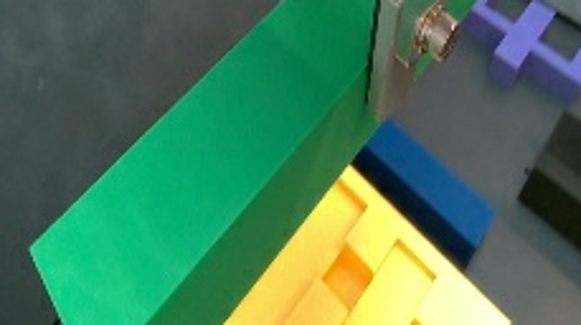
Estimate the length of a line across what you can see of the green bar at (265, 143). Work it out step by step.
Physical size ≈ 5.7 cm
Opposite edges: (196, 88), (323, 189)
Size in pixels = √((323 - 196)² + (189 - 88)²) = 162 px
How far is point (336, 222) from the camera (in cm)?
36.3
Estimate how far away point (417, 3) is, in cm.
11.7
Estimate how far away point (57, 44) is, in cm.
36.4
